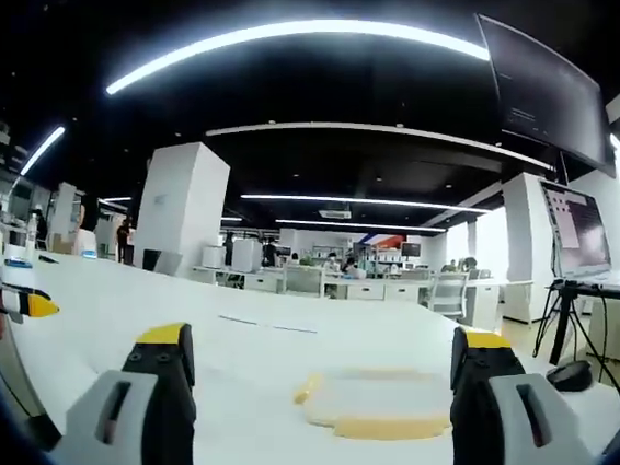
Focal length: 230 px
farther target (the surface at (233,54), the surface at (319,394))	The surface at (233,54)
distance camera to the surface at (425,137)	9.4 ft
depth reading for the surface at (465,163)	10.5 ft
the surface at (233,80) / the surface at (233,54) distance	1.3 ft
the surface at (477,265) camera depth	15.4 ft
the surface at (421,161) depth from viewpoint	11.5 ft
estimated depth of the surface at (233,80)	6.9 ft
